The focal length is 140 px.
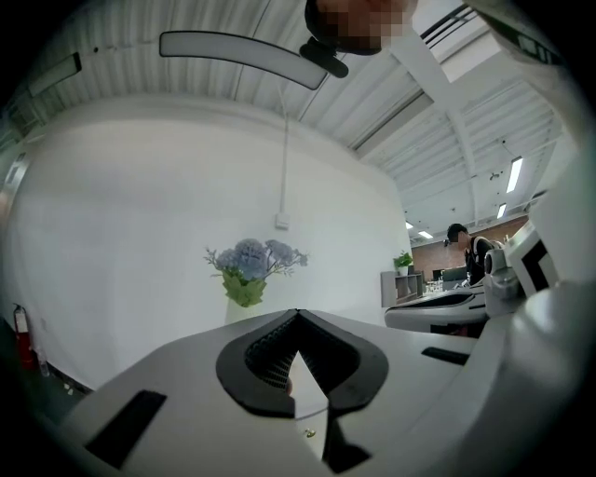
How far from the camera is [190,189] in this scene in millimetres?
680

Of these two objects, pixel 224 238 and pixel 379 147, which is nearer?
pixel 224 238

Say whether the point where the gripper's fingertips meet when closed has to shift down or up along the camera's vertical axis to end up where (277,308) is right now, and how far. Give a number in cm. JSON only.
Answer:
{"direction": "down", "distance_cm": 35.0}

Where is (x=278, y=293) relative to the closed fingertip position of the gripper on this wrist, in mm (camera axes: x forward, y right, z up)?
(670, -120, -264)

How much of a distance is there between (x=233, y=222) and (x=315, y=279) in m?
0.62

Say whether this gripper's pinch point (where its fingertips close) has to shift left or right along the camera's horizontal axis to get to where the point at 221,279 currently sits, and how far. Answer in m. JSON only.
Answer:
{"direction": "left", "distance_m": 0.406}

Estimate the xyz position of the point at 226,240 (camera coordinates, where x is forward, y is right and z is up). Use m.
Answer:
(0.719, -0.391, -0.013)

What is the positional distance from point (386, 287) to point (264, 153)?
1.59 metres

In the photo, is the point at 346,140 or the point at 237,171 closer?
the point at 237,171

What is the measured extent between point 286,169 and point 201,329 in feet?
3.87

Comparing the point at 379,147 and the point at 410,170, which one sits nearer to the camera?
the point at 379,147

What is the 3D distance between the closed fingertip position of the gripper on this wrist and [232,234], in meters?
0.74

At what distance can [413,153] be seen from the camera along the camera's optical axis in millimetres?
1495

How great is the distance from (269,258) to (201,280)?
1.911 ft

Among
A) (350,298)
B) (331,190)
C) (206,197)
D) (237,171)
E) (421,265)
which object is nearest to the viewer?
(206,197)

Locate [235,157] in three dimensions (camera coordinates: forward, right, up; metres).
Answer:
(0.857, -0.442, 0.566)

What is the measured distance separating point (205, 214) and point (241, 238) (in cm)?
24.9

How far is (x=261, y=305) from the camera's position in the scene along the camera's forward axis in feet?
2.36

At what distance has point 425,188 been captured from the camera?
7.137ft

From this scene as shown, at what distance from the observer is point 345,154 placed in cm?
152.2

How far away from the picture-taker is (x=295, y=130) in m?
1.23

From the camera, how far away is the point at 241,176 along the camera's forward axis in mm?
849

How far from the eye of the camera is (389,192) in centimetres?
184.8

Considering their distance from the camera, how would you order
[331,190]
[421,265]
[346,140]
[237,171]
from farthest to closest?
1. [421,265]
2. [346,140]
3. [331,190]
4. [237,171]

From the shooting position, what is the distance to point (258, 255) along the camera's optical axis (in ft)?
0.83

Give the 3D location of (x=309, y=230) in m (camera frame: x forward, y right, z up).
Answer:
(0.986, 0.080, 0.056)

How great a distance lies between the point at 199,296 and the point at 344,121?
2.02 metres
